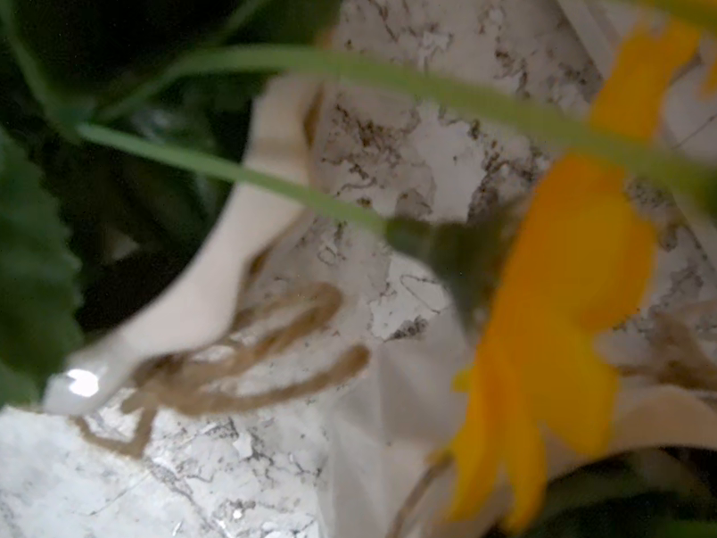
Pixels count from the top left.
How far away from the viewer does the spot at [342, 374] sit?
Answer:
6.2 in
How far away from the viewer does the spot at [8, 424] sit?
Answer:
5.8 in
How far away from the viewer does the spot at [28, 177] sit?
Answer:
2.6 in
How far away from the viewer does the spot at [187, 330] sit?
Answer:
2.9 in
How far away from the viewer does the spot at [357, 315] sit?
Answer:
6.2 in
